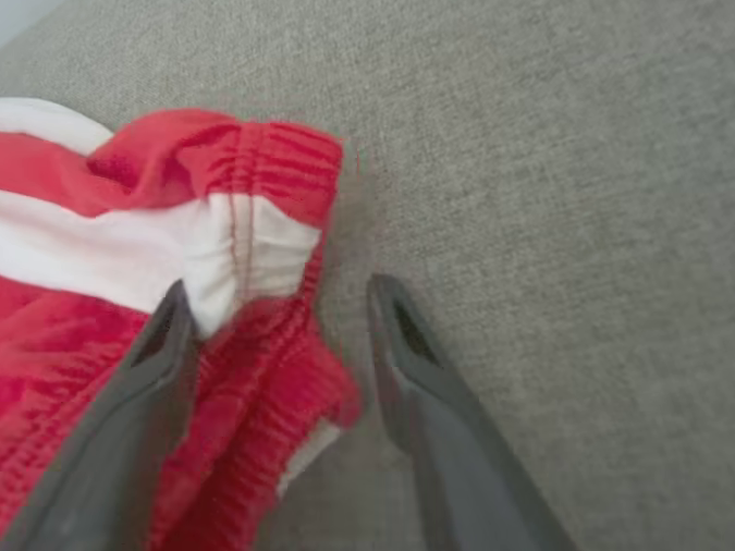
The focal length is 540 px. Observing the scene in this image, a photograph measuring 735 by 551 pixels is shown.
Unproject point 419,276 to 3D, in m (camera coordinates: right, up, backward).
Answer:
(0.009, 0.000, -0.100)

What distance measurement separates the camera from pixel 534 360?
8.9 cm

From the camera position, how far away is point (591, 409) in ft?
0.278

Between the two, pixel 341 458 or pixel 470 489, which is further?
pixel 341 458

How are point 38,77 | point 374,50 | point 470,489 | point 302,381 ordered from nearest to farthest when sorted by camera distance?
1. point 470,489
2. point 302,381
3. point 374,50
4. point 38,77

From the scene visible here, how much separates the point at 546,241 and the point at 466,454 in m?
0.039

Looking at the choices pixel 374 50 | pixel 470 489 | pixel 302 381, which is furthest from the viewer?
pixel 374 50

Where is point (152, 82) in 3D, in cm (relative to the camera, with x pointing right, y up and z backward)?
(-6.5, 5.9, -15.3)

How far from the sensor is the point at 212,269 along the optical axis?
90 mm

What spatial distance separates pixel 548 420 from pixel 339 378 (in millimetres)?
34

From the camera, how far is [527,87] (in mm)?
101

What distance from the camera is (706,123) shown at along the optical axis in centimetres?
8.8

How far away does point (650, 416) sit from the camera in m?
0.082

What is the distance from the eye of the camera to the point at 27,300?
12.2 cm

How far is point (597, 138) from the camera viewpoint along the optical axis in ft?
0.307

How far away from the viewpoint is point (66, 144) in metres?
0.146

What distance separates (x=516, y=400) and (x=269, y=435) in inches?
1.66

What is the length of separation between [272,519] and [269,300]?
4.1 cm

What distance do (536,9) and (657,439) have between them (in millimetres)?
79

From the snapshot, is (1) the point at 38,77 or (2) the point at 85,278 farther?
(1) the point at 38,77

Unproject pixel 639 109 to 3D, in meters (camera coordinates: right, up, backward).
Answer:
(0.045, 0.028, -0.092)

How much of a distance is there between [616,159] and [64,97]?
17.7 centimetres

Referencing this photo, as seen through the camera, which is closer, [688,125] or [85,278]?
[688,125]
